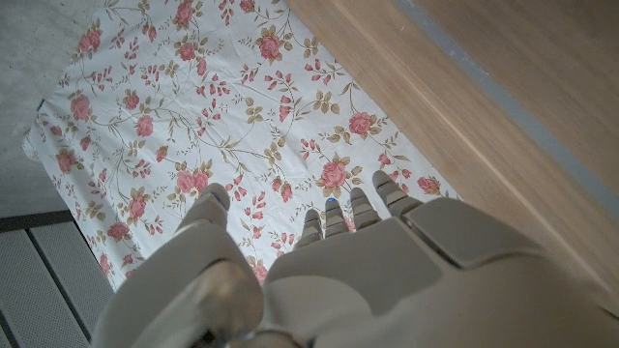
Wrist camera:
| depth at pixel (56, 58) (centimetres) | 78.8 |
| which farther pixel (74, 297) or pixel (66, 44) | pixel (74, 297) |
| true distance pixel (420, 24) to pixel (495, 141) (centimetres) | 14.5 |
| pixel (420, 24) distance from lens (centimetres) | 21.5 |
| pixel (272, 170) depth (from camera) (centimetres) | 52.4 |
| distance from camera to pixel (495, 141) (centimetres) | 24.1 |
| range to pixel (463, 137) (centimetres) | 28.7 |
| pixel (56, 58) to pixel (463, 137) dist (centimetres) | 128.0 |
